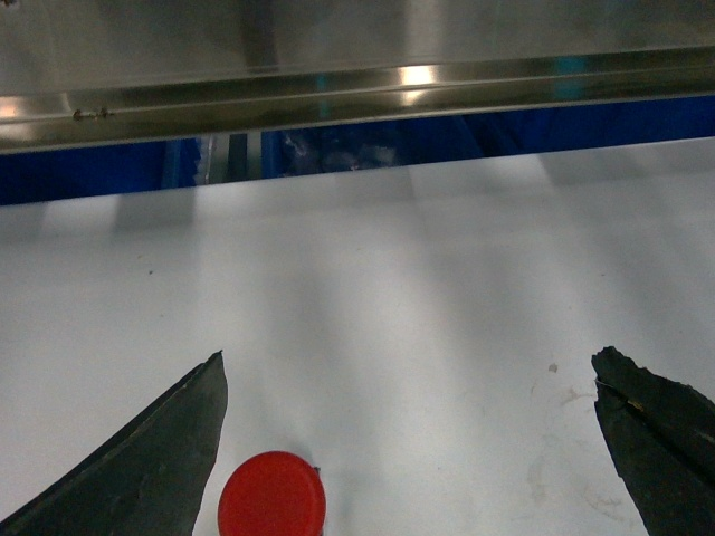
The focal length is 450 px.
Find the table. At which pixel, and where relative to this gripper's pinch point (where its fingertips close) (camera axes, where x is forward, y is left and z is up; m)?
[423,290], offset (0.189, -0.029, 0.014)

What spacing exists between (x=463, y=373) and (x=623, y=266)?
141 millimetres

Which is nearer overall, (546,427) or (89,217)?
(546,427)

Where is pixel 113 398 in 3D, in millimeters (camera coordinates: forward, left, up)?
(249, 140, -68)

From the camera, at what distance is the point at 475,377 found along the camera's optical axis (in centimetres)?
25.9

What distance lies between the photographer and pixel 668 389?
8.2 centimetres

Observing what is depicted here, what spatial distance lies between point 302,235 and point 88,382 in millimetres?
155

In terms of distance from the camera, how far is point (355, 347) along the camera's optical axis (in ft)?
0.877

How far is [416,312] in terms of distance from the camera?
0.922 feet

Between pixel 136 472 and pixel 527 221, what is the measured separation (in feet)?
0.988

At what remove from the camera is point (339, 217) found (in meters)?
0.318

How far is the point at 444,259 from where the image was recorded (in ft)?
0.991

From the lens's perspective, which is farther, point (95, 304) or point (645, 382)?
point (95, 304)

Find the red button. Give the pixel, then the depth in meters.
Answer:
(272, 494), 0.155 meters

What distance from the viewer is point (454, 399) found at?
0.828 feet

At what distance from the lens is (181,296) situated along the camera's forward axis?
0.283 metres

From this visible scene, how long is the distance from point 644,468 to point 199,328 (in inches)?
9.54

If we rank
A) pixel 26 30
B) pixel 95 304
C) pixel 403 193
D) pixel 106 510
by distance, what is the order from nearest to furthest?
pixel 106 510
pixel 26 30
pixel 95 304
pixel 403 193

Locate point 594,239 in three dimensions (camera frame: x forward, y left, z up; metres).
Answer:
(0.313, -0.161, 0.026)
